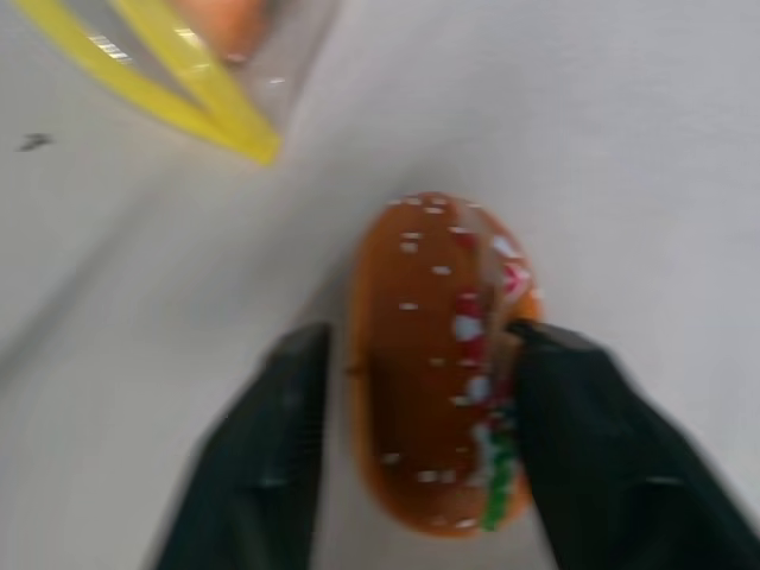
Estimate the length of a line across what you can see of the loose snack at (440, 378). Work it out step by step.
Real size ≈ 7.2 cm
Edge pixels: (434, 535), (449, 195)
Size in the image = √((449 - 434)² + (535 - 195)²) = 340 px
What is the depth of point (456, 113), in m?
0.160
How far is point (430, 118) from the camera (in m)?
0.159
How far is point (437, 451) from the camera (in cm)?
8.9
